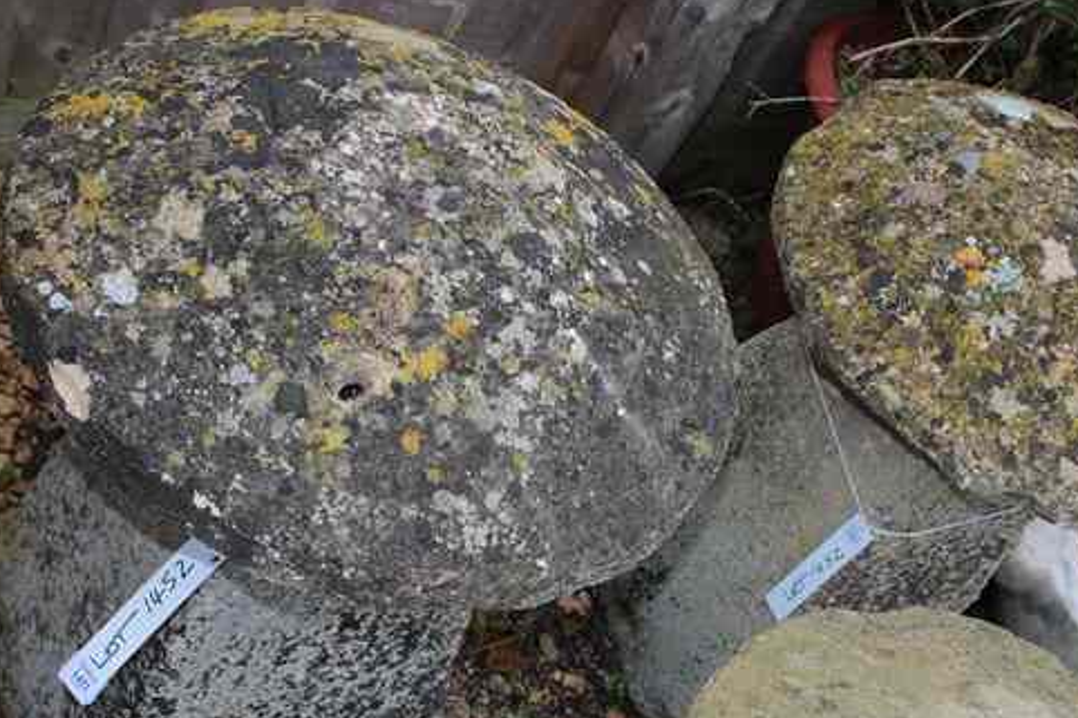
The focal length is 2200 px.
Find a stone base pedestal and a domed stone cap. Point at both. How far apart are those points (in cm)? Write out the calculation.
Stone base pedestal: at (200, 681), depth ≈ 139.0 cm
Domed stone cap: at (367, 307), depth ≈ 121.5 cm
Offset across the image ≈ 26.1 cm
Depth offset = 139.0 − 121.5 = 17.5 cm
Straight-line distance = √(offset across the image² + depth offset²) = √(26.1² + 17.5²) = 31.4 cm
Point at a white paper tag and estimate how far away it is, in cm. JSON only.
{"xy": [137, 620], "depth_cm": 134.3}
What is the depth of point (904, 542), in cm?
162.6
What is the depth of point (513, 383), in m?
1.235
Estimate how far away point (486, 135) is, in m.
1.321
